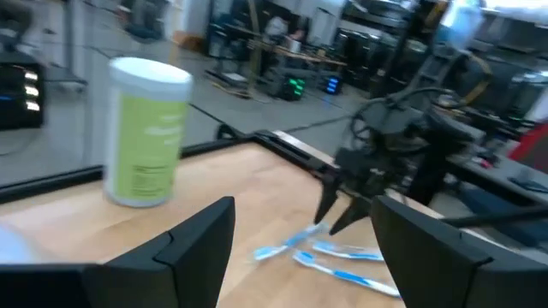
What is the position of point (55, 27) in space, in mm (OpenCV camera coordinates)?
(-2335, -1364, 2900)

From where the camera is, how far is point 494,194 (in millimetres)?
992

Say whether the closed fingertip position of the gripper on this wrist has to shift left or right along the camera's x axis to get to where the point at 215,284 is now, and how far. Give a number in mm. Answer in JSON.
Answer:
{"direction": "left", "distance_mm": 29}

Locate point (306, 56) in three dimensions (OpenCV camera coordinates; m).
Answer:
(0.544, -1.819, 5.043)

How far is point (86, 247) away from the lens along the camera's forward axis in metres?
0.351

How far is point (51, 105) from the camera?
2.415 meters

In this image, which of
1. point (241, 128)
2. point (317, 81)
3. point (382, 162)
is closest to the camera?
point (382, 162)

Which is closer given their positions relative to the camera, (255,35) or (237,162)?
(237,162)

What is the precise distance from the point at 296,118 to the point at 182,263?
418.3cm

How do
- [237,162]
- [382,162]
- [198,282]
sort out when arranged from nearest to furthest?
[198,282] < [382,162] < [237,162]

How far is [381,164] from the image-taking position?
0.445 meters

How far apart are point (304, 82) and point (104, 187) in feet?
16.038

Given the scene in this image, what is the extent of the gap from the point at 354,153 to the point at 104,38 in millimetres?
5089

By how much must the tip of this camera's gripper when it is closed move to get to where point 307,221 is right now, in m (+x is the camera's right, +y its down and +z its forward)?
(0.052, 0.107, 0.434)

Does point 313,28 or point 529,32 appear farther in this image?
point 313,28

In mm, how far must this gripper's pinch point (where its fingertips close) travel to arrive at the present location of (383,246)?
33

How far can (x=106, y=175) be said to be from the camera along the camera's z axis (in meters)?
0.428

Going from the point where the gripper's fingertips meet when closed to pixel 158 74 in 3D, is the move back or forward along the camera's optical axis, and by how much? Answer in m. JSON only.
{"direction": "forward", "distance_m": 0.265}

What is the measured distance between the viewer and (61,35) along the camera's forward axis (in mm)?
2941

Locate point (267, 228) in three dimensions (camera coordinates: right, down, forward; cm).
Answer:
(-1.5, 12.7, 48.8)

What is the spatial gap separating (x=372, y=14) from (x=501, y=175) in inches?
195.28

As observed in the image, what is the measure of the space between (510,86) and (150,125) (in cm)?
377.3

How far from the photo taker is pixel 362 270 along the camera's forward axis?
46.2 cm

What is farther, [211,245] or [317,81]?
[317,81]

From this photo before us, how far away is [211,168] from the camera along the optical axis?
0.615 metres

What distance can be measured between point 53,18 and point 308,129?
123.40 inches

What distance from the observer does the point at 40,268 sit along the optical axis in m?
0.036
